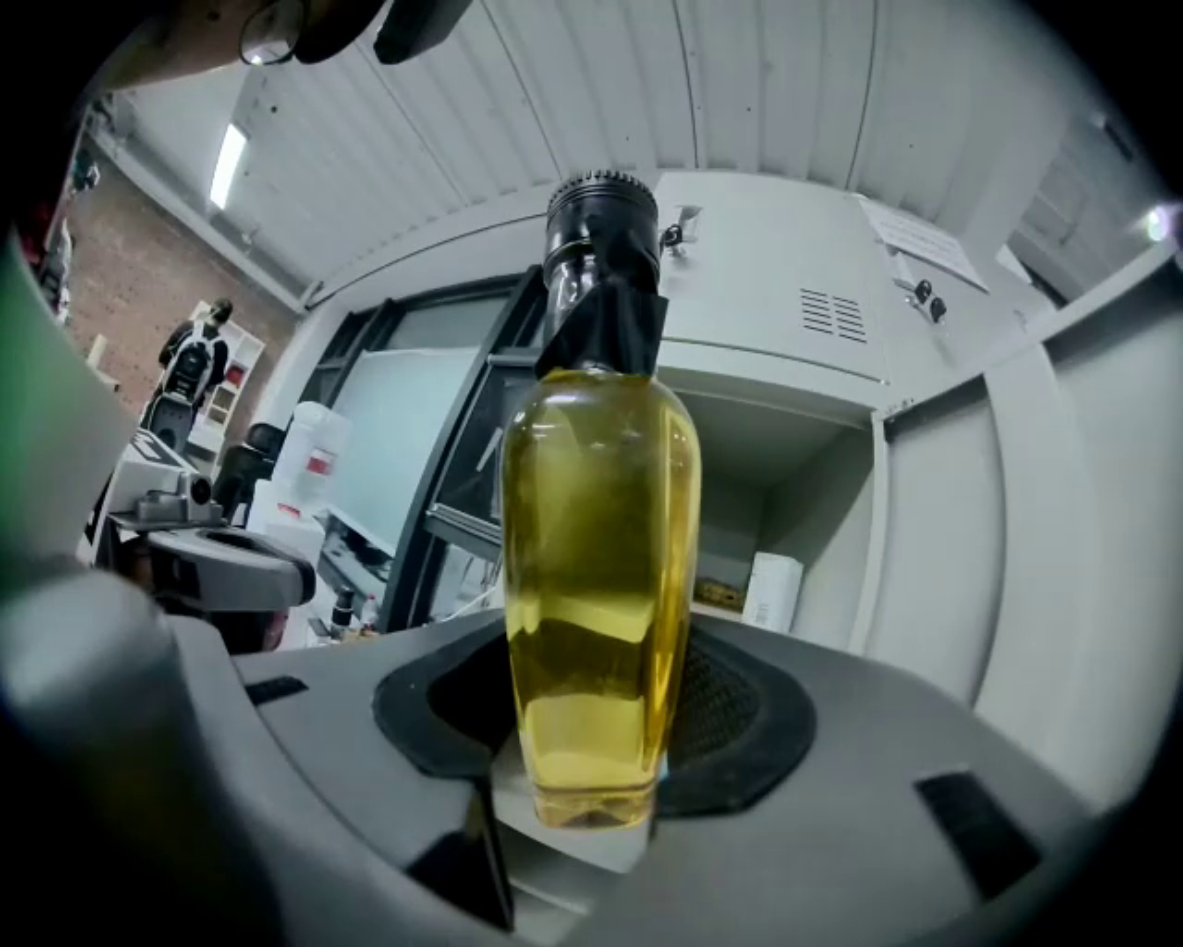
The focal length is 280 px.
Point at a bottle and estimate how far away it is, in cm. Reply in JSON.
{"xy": [601, 478], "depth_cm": 6.3}
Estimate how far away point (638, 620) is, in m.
0.06
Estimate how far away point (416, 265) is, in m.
1.66
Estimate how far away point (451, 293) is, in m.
1.82
